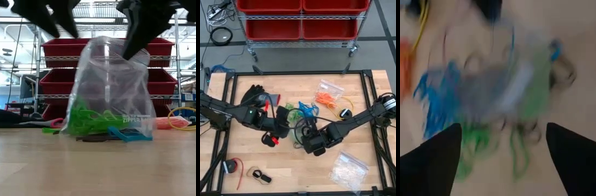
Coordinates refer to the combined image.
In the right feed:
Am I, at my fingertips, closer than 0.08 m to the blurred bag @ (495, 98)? No
